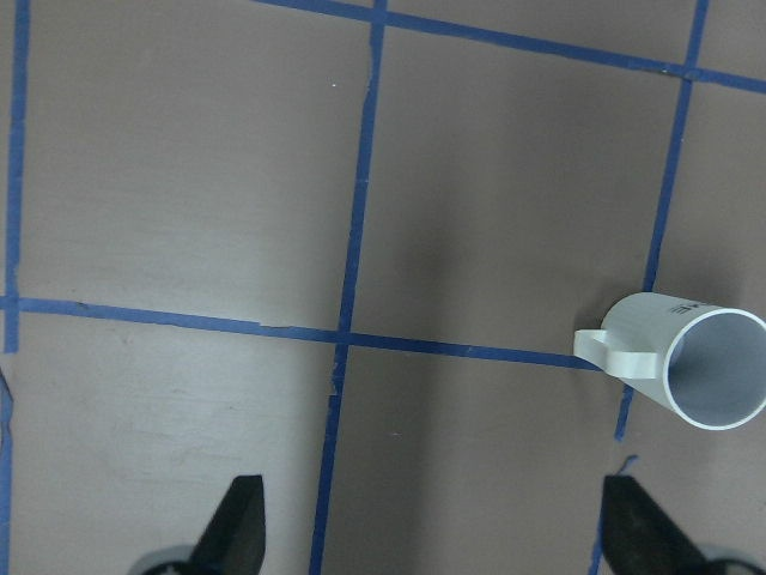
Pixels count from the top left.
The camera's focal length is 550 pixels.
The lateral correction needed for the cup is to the right.
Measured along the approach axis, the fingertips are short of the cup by 0.282 metres.
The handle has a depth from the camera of 0.372 metres.
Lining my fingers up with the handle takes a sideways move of 0.147 metres to the right.
